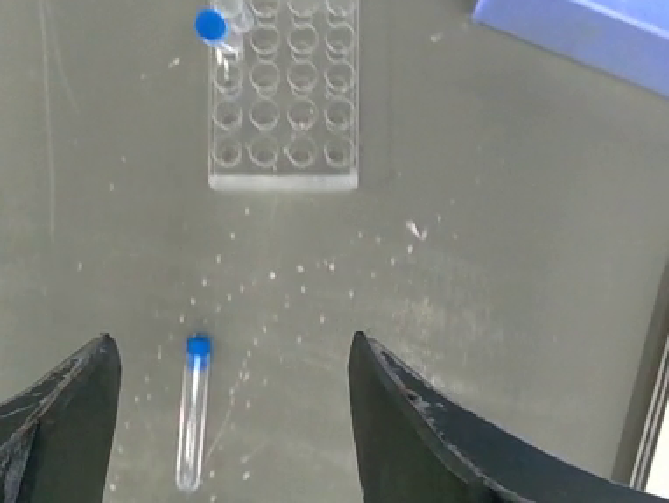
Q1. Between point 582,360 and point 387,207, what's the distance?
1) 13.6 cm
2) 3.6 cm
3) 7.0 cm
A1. 1)

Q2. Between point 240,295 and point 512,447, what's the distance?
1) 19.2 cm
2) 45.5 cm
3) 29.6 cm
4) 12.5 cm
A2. 3)

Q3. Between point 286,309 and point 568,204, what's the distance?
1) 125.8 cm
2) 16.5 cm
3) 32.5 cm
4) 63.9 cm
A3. 2)

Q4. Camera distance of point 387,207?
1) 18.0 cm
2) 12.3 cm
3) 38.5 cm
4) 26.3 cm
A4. 3)

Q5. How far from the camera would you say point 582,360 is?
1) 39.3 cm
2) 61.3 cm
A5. 1)

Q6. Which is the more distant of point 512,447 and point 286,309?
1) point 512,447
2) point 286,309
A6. 2)

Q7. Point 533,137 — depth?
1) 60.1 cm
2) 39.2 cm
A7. 2)

